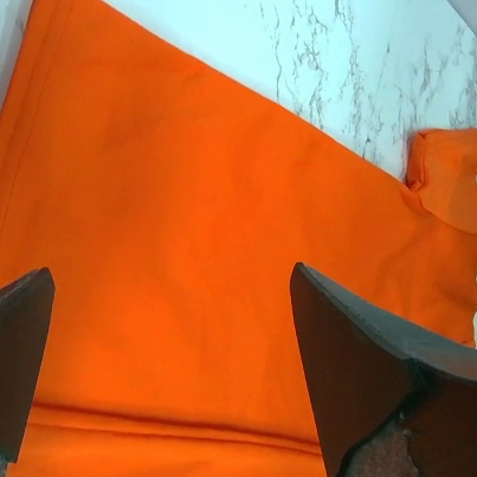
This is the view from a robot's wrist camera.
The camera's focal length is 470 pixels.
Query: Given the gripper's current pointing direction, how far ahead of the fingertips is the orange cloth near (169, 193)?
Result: To be level with the orange cloth, the gripper must still advance 112mm.
